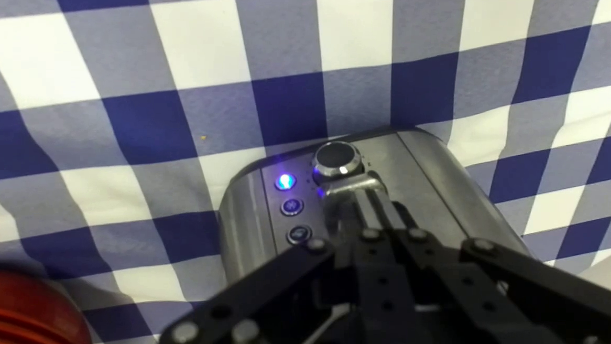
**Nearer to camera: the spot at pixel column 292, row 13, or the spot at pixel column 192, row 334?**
The spot at pixel column 192, row 334

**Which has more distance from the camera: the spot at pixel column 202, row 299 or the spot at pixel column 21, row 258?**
The spot at pixel column 202, row 299

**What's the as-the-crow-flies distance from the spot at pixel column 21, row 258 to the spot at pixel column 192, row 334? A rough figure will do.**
24 cm

